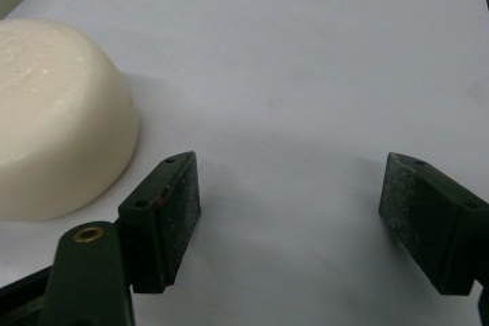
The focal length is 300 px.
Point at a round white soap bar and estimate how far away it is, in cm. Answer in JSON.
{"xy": [59, 118], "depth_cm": 8.1}
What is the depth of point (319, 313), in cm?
9.1
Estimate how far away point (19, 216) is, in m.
0.09
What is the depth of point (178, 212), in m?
0.07
